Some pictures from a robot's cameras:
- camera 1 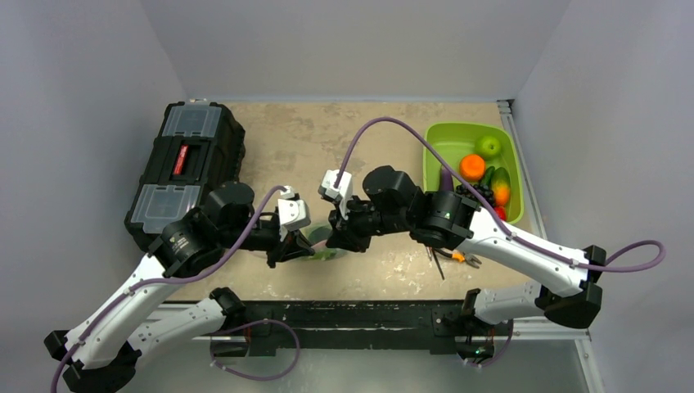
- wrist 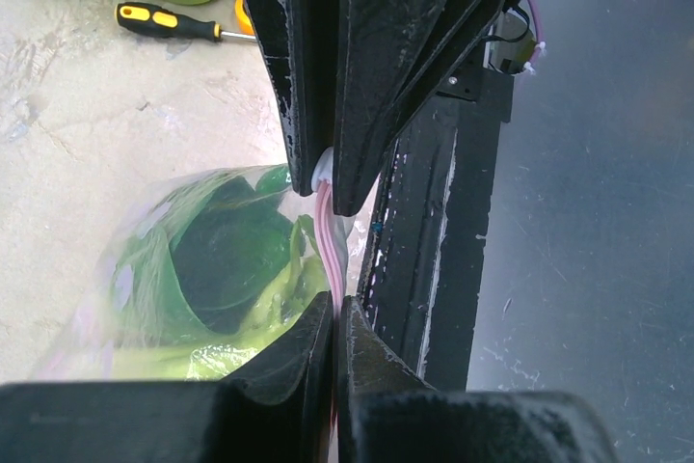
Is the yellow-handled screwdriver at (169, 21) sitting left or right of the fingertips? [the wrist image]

left

